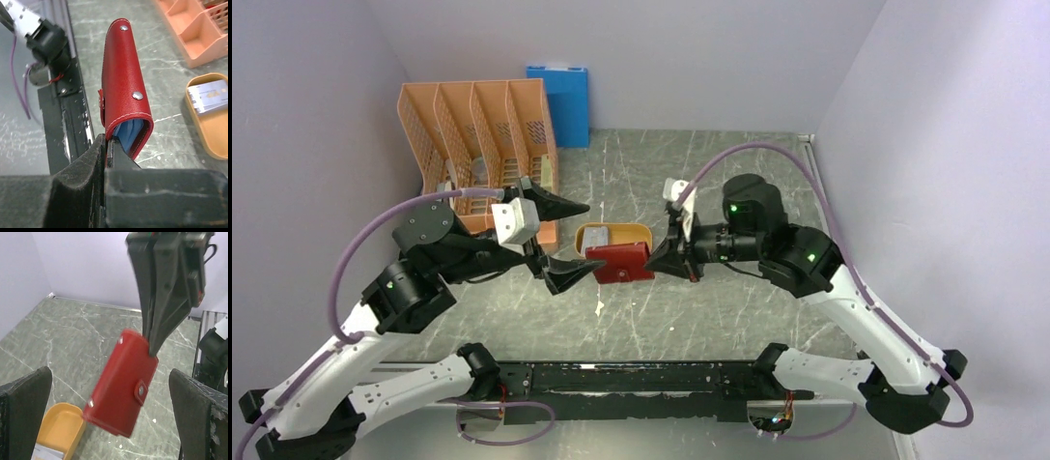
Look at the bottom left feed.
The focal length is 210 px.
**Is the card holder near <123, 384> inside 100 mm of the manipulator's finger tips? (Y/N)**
Y

